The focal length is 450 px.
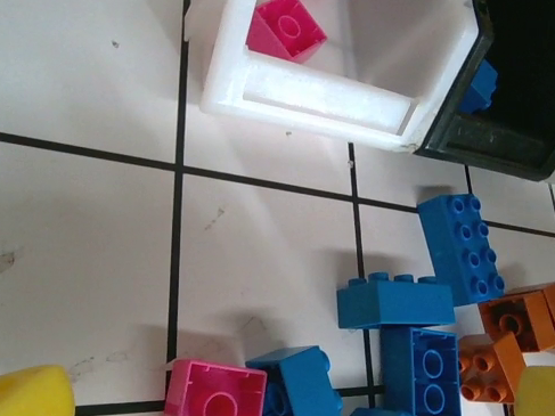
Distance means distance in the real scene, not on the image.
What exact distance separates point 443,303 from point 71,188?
175 millimetres

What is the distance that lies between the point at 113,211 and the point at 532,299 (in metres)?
0.228

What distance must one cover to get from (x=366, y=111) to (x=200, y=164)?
0.084 metres

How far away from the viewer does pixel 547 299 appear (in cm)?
25.7

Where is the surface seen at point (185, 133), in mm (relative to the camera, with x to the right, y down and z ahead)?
(-43, -34, 213)

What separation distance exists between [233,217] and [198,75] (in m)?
0.074

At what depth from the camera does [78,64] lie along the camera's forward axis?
198mm

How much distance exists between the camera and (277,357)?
175 mm

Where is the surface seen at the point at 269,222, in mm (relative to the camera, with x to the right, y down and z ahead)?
(-4, 7, 220)

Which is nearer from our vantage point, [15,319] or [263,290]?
[15,319]

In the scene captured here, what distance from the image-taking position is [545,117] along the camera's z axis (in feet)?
0.964

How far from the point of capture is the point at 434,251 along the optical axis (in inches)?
10.35

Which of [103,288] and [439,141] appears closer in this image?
[103,288]

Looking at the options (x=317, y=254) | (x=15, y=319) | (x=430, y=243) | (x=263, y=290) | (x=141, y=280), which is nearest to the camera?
(x=15, y=319)

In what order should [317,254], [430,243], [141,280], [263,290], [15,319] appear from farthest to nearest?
1. [430,243]
2. [317,254]
3. [263,290]
4. [141,280]
5. [15,319]

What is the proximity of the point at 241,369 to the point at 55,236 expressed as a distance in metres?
0.087

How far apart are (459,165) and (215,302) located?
20.0 centimetres

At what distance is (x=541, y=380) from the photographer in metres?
0.084

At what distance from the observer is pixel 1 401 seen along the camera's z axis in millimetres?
74

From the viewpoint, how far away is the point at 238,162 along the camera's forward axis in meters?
0.222

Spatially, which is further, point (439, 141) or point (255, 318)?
point (439, 141)

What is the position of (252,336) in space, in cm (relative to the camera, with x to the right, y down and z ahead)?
(-1.1, 5.7, 19.7)

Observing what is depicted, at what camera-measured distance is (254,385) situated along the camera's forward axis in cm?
16.8
